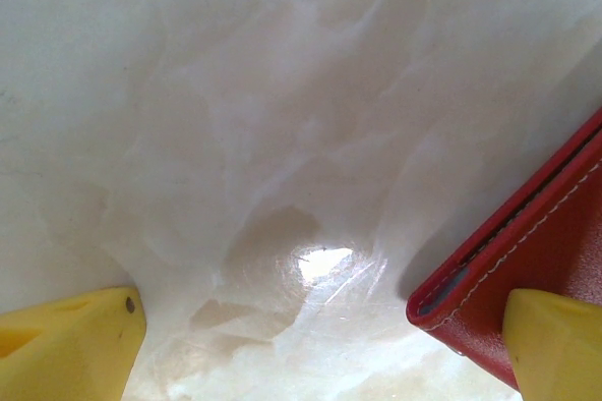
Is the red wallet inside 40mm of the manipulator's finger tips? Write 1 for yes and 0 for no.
0
